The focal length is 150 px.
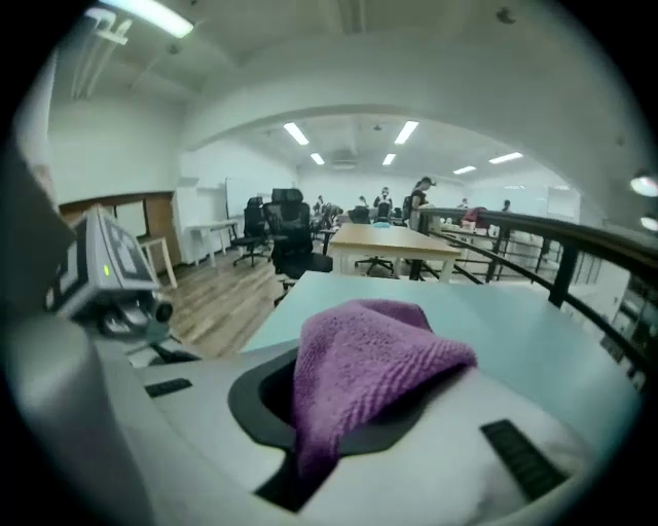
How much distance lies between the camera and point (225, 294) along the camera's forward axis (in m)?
1.684

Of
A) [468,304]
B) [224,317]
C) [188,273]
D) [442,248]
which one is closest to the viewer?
[468,304]

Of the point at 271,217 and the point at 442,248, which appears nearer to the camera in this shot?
the point at 442,248

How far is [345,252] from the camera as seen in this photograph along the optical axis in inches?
36.45

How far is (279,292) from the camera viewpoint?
180.0 cm

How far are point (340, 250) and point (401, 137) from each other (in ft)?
14.274

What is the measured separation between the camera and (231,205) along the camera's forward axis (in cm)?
319.2

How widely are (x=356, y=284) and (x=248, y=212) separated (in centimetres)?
311.1

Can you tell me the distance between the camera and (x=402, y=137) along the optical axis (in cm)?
320.7

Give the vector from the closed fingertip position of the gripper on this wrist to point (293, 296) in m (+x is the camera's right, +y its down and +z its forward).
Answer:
(-0.068, 0.026, 0.220)

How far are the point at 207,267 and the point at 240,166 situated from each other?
266.7 centimetres

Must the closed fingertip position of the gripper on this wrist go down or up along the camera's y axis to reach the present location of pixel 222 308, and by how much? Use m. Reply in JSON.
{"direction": "down", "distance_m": 0.471}

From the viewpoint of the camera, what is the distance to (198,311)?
4.360 ft

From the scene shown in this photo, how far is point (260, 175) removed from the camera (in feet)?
13.529

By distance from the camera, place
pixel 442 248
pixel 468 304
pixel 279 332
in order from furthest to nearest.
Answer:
pixel 442 248, pixel 468 304, pixel 279 332

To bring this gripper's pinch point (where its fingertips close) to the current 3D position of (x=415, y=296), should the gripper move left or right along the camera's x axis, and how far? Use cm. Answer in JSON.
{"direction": "right", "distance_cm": 21.7}

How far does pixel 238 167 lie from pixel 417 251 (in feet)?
14.124

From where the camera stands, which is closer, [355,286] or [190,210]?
[355,286]

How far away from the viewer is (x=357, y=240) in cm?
97.0

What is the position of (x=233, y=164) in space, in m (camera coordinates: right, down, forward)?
(-2.294, -2.319, 3.088)

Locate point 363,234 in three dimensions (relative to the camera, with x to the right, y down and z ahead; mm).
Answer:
(284, -202, 1219)

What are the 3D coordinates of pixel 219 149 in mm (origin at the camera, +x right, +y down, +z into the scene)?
(-2402, -2447, 2575)

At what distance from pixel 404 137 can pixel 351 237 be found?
4.166m

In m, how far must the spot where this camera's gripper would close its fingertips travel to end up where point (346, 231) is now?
1.271

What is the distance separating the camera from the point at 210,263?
2.603m

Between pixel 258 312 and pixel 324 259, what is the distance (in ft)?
2.793

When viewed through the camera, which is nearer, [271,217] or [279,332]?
[279,332]
